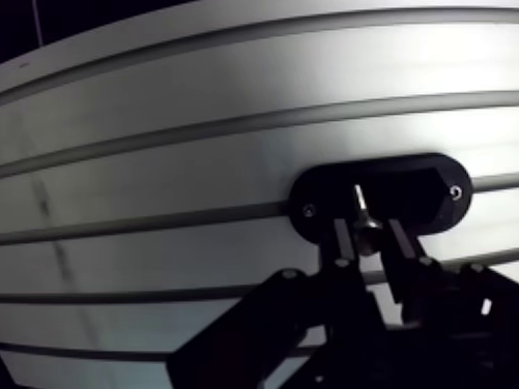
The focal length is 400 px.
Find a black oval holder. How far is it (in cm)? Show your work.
Pixel: (420, 186)
Opposite edges: (287, 208), (474, 189)
Apparent size = sqrt((474 - 287)^2 + (208 - 189)^2) = 188 px
Real size ≈ 10.5 cm
Depth = focal length * real size / apparent size = 400 * 10.5 / 188 = 22.3 cm
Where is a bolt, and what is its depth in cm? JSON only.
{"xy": [359, 207], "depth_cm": 18.9}
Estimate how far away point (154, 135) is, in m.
0.22
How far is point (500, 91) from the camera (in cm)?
20.3
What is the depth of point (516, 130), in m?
0.21
